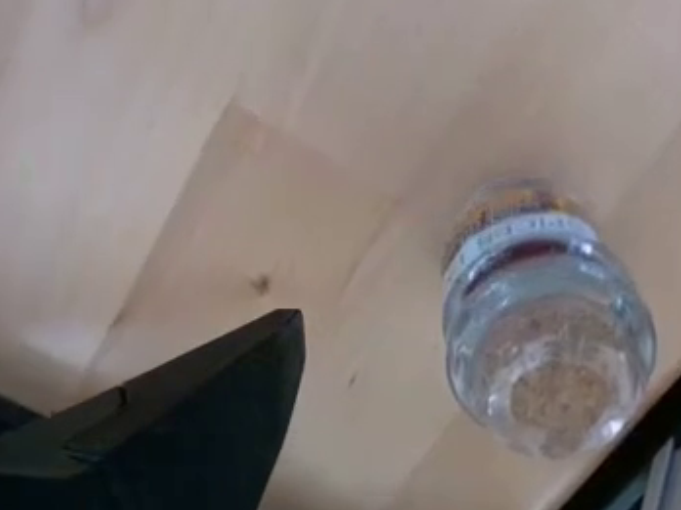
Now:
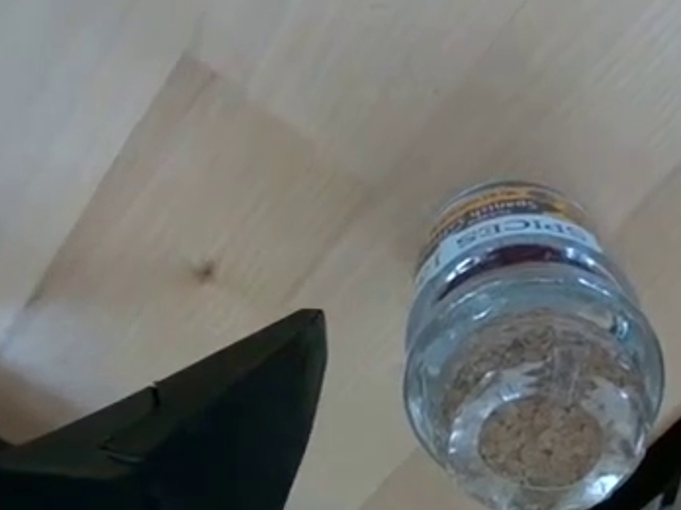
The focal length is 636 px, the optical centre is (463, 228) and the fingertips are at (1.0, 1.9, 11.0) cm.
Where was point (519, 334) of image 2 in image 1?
[535, 315]
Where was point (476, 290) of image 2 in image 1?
[497, 282]
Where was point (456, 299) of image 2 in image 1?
[482, 292]
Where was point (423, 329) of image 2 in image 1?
[457, 318]
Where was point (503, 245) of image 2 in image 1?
[516, 243]
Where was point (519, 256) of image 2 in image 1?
[529, 252]
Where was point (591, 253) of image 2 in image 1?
[589, 241]
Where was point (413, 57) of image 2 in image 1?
[425, 80]
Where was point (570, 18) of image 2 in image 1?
[561, 26]
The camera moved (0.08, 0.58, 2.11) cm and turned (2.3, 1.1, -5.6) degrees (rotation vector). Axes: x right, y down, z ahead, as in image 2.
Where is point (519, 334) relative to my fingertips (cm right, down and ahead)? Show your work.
Same point in image 1: (535, 315)
Lens distortion: small
With the camera's turn undone = (535, 315) rotated by (-2.3, -1.1, 5.6) degrees = (513, 347)
Shift in y = 347 - 334 = 13 px
Pixels from centre = 347 - 228 = 119 px
Depth = (focal length × move down - pixels from centre × move ahead) / shift = (636 × 0.58 - 119 × 2.11) / 13 = (368.88 - 251.09) / 13 = 117.79 / 13 = 9.1 cm
Right of the camera = (x - centre x) × depth / focal length = (519 - 463) × 9.1 / 636 = 0.8 cm
Down from the camera = (y - centre y) × depth / focal length = (334 - 228) × 9.1 / 636 = 1.5 cm
Offset = (right, down, depth) - fingertips = (0.8, 1.5, 9.1) - (1.0, 1.9, 11.0) = (-0.2, -0.4, -1.9) cm
If I closed now, would that point be between the fingertips? maybe
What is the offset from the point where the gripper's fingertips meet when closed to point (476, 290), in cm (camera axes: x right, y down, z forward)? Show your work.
Same point in image 1: (497, 282)
Lens distortion: small
With the camera's turn undone = (497, 282) rotated by (-2.3, -1.1, 5.6) degrees = (478, 310)
Shift in y = 310 - 290 = 20 px
Pixels from centre = 310 - 228 = 82 px
Depth = (focal length × move down - pixels from centre × move ahead) / shift = (636 × 0.58 - 82 × 2.11) / 20 = (368.88 - 173.02) / 20 = 195.86 / 20 = 9.8 cm
Right of the camera = (x - centre x) × depth / focal length = (476 - 463) × 9.8 / 636 = 0.2 cm
Down from the camera = (y - centre y) × depth / focal length = (290 - 228) × 9.8 / 636 = 1.0 cm
Offset = (right, down, depth) - fingertips = (0.2, 1.0, 9.8) - (1.0, 1.9, 11.0) = (-0.8, -0.9, -1.2) cm
If I closed now, would that point be between the fingertips? maybe
